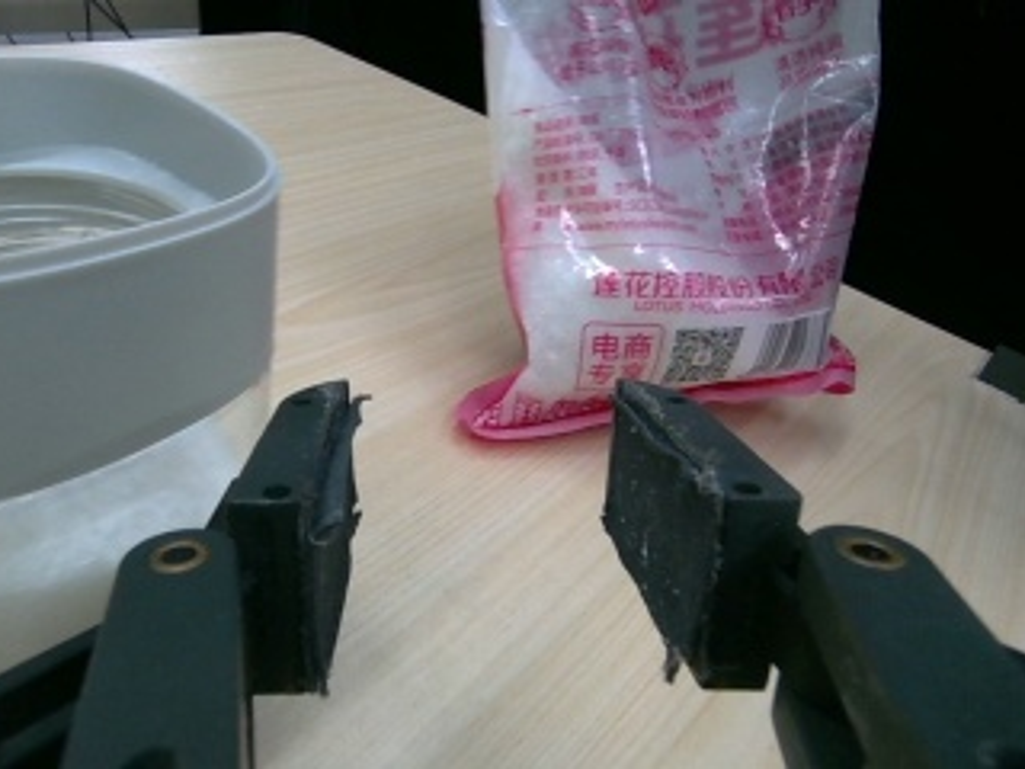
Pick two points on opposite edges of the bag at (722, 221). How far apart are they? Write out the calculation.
Actual span ~ 12.0 cm
Edge pixels: (501, 221), (853, 221)
Span in pixels = 853 - 501 = 352 px
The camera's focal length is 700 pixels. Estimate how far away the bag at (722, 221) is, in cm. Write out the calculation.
Depth = focal length * actual span / span in pixels = 700 * 12.0 / 352 = 23.9 cm
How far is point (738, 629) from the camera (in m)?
0.073
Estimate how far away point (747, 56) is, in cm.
22.8
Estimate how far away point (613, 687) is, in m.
0.167
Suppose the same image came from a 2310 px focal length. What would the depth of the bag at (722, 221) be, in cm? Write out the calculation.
Depth = focal length * actual span / span in pixels = 2310 * 12.0 / 352 = 78.8 cm
